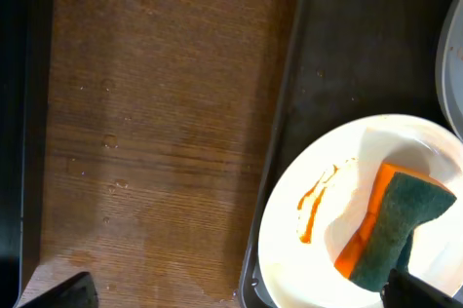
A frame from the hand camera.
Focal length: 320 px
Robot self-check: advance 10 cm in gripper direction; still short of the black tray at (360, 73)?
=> Yes
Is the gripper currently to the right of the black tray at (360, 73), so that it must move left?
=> No
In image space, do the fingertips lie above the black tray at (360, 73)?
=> No
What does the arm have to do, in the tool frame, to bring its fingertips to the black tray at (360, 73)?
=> Right by 8.8 cm / up by 3.8 cm / forward by 17.4 cm
